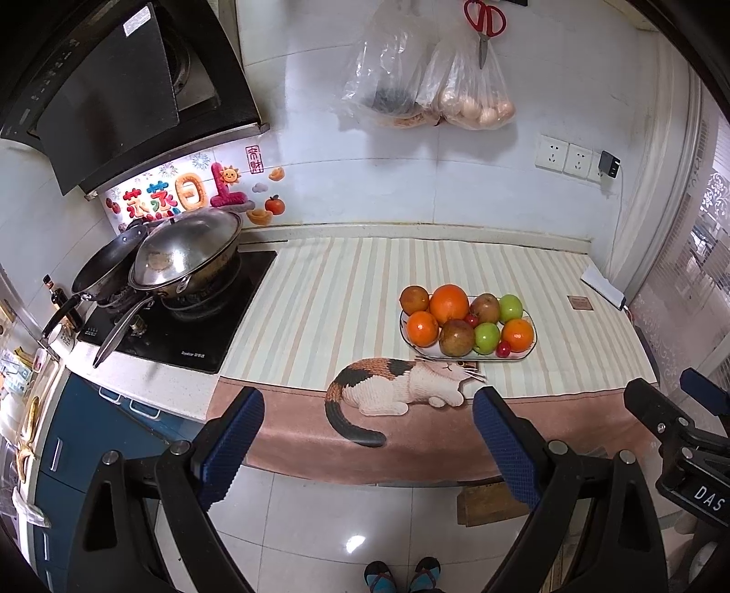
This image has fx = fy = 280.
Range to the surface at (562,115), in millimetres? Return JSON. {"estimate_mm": 428}
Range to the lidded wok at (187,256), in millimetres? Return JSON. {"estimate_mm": 469}
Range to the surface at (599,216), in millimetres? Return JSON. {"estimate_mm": 605}
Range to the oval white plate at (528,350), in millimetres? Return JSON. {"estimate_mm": 452}
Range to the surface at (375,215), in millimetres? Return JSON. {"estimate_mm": 730}
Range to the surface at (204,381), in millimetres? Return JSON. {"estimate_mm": 473}
